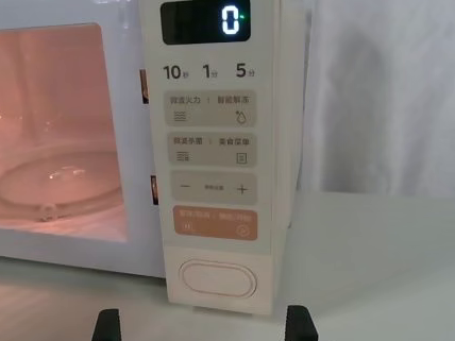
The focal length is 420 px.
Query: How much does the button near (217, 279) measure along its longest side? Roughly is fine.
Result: about 6cm
